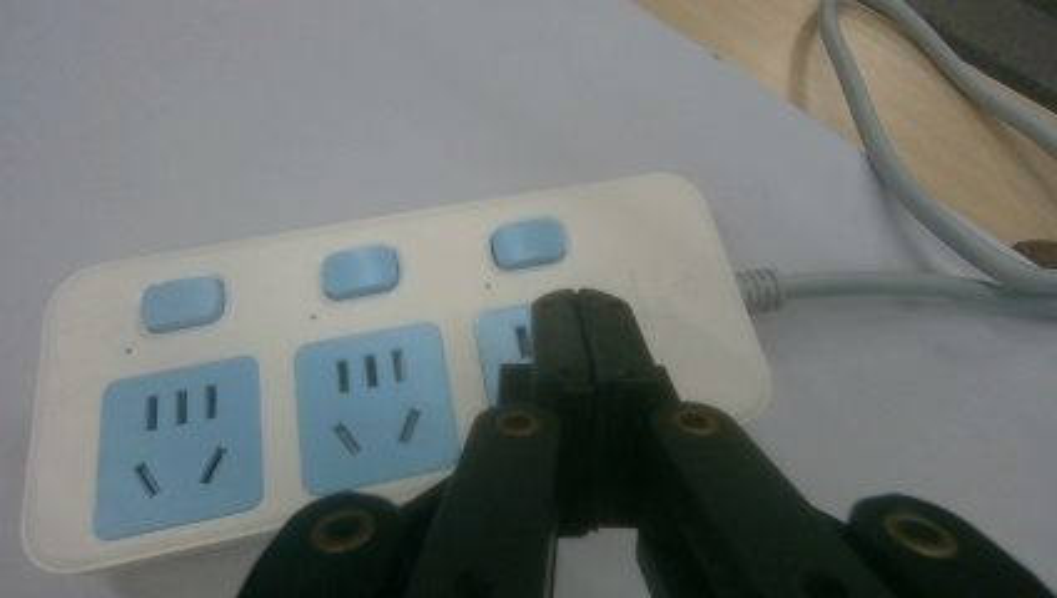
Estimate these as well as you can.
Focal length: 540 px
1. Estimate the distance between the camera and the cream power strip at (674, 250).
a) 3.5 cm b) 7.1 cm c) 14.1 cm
c
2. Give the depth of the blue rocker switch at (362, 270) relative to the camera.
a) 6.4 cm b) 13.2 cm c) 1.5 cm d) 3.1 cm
b
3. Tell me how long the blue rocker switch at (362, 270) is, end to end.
1.8 cm
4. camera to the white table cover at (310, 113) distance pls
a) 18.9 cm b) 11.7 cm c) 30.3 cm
a
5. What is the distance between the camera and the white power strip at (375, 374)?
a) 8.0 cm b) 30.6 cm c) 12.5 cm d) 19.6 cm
c
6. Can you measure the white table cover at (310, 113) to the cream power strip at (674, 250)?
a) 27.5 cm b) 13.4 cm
b
